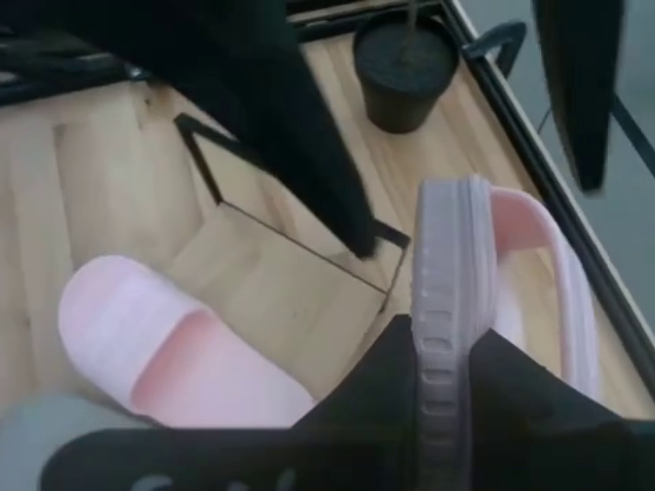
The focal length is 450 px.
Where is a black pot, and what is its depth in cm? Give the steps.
Pixel: (404, 75)
Edges: (360, 82), (458, 56)
Span in the image = √((458 − 360)² + (82 − 56)²) = 101 px
Physical span ≈ 11.7 cm
Depth = focal length × physical span / span in the image = 450 × 11.7 / 101 = 52.1 cm
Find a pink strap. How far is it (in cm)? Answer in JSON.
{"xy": [528, 229], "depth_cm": 12.8}
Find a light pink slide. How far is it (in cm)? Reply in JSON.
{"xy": [151, 346], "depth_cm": 34.7}
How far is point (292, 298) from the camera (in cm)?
43.3
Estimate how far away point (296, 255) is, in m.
0.449
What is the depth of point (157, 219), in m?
0.495
